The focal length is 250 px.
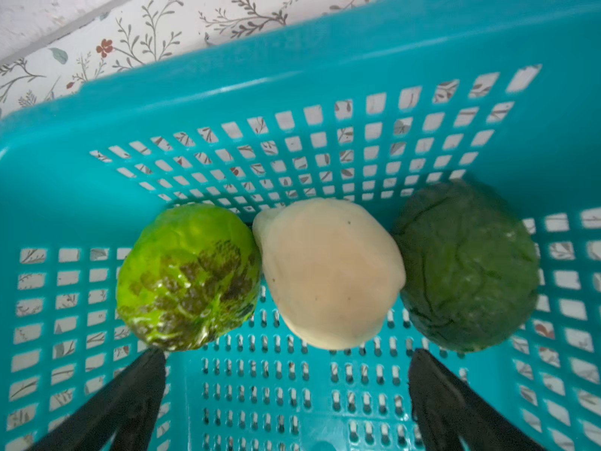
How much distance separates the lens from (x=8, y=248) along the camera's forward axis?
10.5 cm

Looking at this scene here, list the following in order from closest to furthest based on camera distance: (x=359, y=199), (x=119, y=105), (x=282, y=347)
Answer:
(x=119, y=105) < (x=359, y=199) < (x=282, y=347)

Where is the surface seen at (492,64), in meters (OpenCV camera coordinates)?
(0.054, -0.043, 0.073)

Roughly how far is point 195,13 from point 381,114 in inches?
8.61

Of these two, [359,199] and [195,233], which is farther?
[359,199]

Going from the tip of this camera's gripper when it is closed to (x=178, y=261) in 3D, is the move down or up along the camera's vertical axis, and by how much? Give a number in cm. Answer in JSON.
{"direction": "up", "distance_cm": 3.3}

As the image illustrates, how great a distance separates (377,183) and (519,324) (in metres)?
0.080

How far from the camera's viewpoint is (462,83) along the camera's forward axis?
0.256 feet

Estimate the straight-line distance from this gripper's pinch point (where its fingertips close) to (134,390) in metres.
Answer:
0.049

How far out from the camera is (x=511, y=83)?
0.275ft

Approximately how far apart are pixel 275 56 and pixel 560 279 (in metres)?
0.150

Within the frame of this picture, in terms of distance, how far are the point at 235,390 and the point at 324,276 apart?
0.397 feet

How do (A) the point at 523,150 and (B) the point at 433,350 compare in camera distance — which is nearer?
(A) the point at 523,150

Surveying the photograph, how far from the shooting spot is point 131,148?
0.335 feet

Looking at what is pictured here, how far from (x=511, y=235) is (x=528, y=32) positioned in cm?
6.7

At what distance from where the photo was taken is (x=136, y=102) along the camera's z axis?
8.4 centimetres

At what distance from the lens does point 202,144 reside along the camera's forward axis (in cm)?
10.0

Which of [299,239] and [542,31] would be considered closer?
[542,31]

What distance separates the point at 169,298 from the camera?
0.113 metres

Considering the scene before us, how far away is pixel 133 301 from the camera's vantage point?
114 mm

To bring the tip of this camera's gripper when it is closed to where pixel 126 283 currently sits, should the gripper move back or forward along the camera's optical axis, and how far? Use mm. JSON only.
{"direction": "forward", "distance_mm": 21}

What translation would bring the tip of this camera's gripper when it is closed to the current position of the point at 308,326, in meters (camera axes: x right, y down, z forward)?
(0.009, -0.009, 0.012)

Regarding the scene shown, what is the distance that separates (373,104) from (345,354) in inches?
5.34

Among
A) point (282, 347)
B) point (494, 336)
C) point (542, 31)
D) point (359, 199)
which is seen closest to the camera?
point (542, 31)

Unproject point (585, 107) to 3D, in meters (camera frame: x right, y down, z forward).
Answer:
(0.089, -0.035, 0.083)

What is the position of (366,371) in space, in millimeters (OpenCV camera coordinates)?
(40, 83, 159)

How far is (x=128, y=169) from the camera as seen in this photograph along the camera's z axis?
0.383ft
